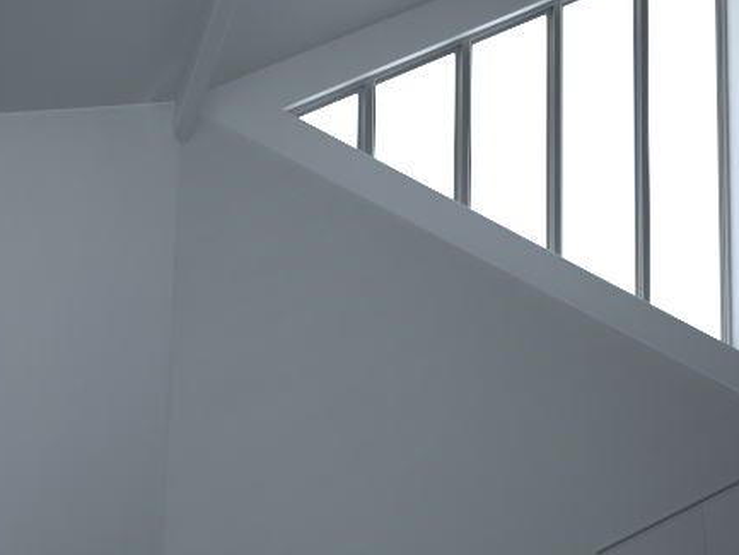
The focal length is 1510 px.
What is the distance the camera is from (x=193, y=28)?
15.6 m

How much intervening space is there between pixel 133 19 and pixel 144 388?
378 centimetres

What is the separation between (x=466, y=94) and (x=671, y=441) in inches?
192

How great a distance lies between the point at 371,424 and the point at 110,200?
3954mm

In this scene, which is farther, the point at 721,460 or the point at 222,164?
the point at 721,460

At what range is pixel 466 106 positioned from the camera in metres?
18.6

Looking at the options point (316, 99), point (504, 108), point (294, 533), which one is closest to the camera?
point (294, 533)

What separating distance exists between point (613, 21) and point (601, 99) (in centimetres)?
109

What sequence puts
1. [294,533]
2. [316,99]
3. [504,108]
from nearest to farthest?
[294,533], [316,99], [504,108]

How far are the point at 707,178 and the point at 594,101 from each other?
6.16ft

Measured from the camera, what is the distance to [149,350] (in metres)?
15.7

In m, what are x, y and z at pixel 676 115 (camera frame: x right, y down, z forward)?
(4.00, -2.11, 19.98)

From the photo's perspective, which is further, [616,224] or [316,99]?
[616,224]

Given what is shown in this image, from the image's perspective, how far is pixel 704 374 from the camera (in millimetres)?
18785

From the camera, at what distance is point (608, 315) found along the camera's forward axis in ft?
60.3

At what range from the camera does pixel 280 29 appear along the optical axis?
16658mm

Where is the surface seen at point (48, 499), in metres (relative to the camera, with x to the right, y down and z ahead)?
(-2.99, 2.07, 13.97)

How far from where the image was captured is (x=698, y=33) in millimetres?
20337

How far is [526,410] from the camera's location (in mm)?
17713

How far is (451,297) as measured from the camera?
57.6ft

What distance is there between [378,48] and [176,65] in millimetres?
2792

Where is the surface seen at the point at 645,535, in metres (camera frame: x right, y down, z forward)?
(3.28, 3.07, 18.09)
